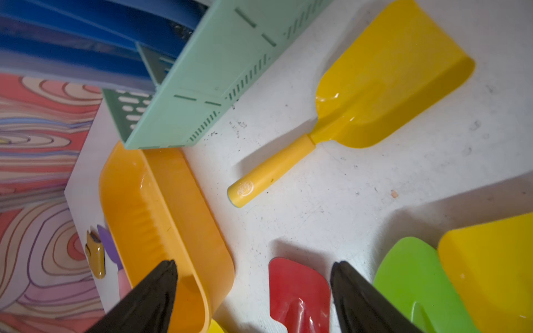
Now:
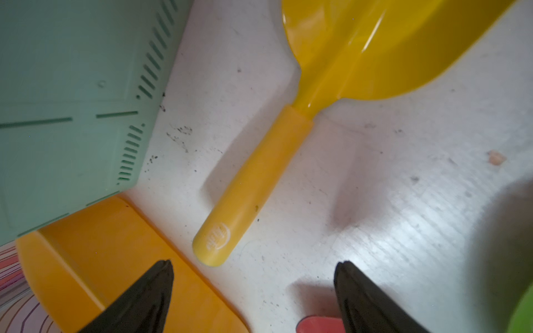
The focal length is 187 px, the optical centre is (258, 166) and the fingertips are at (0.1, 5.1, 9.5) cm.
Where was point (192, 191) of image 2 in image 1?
[232, 162]
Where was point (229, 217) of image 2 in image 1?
[255, 180]
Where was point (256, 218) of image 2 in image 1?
[267, 189]
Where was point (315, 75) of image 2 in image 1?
[324, 124]
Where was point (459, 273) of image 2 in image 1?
[366, 252]
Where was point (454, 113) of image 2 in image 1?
[381, 166]
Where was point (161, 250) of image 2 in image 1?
[196, 193]
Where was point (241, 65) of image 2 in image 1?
[288, 103]
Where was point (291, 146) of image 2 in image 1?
[301, 154]
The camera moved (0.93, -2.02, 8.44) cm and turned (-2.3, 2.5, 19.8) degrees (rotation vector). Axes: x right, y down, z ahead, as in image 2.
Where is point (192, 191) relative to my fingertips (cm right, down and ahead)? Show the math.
Match in image 1: (232, 162)
Lens distortion: small
Without the rotation = (232, 162) rotated by (2.3, -2.5, -19.8) degrees = (223, 165)
Disparity in x = 223 − 192 = 31 px
Pixels from centre = 223 − 258 = -35 px
Depth = (focal length × move right − pixels from centre × move ahead) ÷ disparity = (187 × 0.93 − (-35) × 8.44) ÷ 31 = (173.91 − (-295.4)) ÷ 31 = 469.31 ÷ 31 = 15.1 cm
Right of the camera = (x − centre x) × depth ÷ focal length = (192 − 258) × 15.1 ÷ 187 = -5.3 cm
Down from the camera = (y − centre y) × depth ÷ focal length = (191 − 166) × 15.1 ÷ 187 = 2.0 cm
From the fingertips = (right, down, depth) − fingertips = (-5.3, 2.0, 15.1) − (0.1, 5.1, 9.5) = (-5.4, -3.1, 5.6) cm
Between the fingers? no
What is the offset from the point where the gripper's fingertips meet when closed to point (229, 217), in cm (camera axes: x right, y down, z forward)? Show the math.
Match in image 1: (255, 180)
Lens distortion: small
Without the rotation = (255, 180) rotated by (2.3, -2.5, -19.8) degrees = (251, 174)
Disparity in y = 174 − 217 = -43 px
Pixels from centre = 174 − 166 = 8 px
Depth = (focal length × move down − pixels from centre × move ahead) ÷ disparity = (187 × (-2.02) − 8 × 8.44) ÷ (-43) = (-377.74 − 67.52) ÷ (-43) = -445.26 ÷ (-43) = 10.4 cm
Right of the camera = (x − centre x) × depth ÷ focal length = (229 − 258) × 10.4 ÷ 187 = -1.6 cm
Down from the camera = (y − centre y) × depth ÷ focal length = (217 − 166) × 10.4 ÷ 187 = 2.8 cm
From the fingertips = (right, down, depth) − fingertips = (-1.6, 2.8, 10.4) − (0.1, 5.1, 9.5) = (-1.7, -2.3, 0.9) cm
Between the fingers? no
